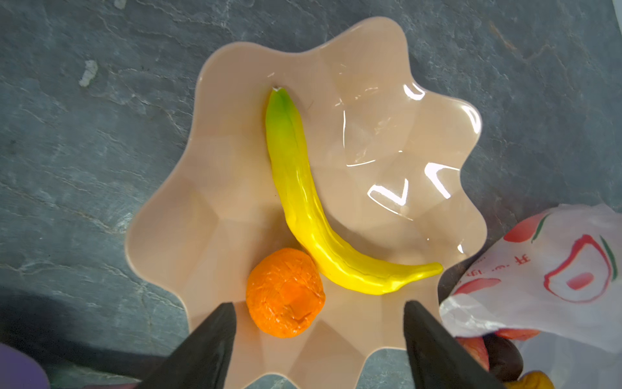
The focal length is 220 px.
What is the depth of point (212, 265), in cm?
15.0
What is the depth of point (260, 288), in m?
0.148
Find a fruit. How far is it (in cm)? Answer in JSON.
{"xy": [286, 297], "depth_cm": 15.1}
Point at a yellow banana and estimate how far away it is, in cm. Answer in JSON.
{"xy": [370, 276], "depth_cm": 18.0}
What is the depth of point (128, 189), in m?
0.158
